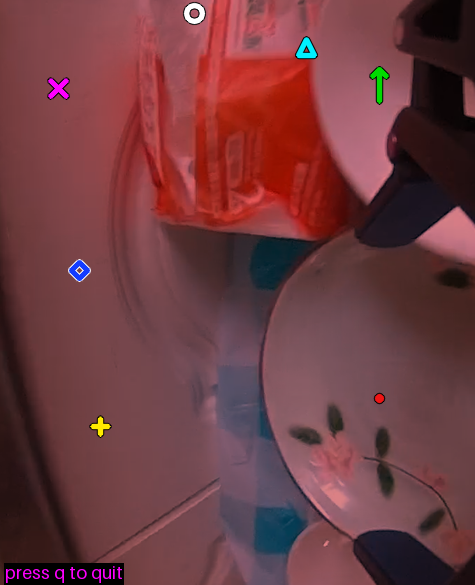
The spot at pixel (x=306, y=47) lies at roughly 18.1 cm from the camera.
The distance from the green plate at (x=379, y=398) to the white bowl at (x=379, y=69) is 15.5 cm.
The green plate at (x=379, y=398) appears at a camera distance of 25.0 cm.
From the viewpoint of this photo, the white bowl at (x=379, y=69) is 17.4 cm away.
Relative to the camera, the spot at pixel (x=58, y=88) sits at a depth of 20.6 cm.
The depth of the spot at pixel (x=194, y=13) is 18.8 cm.
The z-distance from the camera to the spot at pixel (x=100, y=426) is 27.2 cm.
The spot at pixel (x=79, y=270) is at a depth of 24.1 cm.
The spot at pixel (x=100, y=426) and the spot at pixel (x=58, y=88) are 17.5 cm apart.
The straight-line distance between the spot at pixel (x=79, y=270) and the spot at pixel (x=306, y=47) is 14.1 cm.
